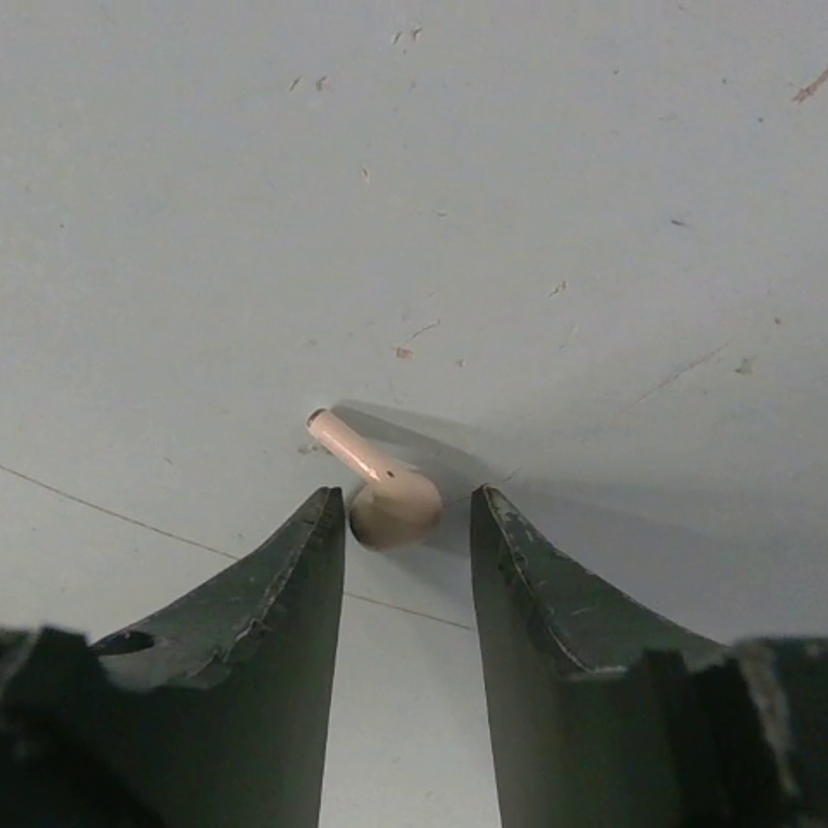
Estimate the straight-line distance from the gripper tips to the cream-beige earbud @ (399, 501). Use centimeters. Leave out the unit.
0.6

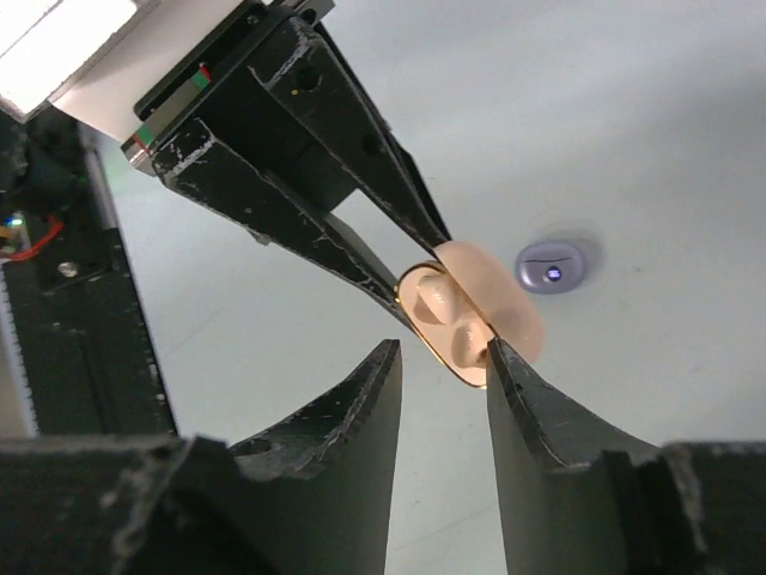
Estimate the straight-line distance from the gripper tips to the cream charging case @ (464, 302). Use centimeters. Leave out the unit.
3.6

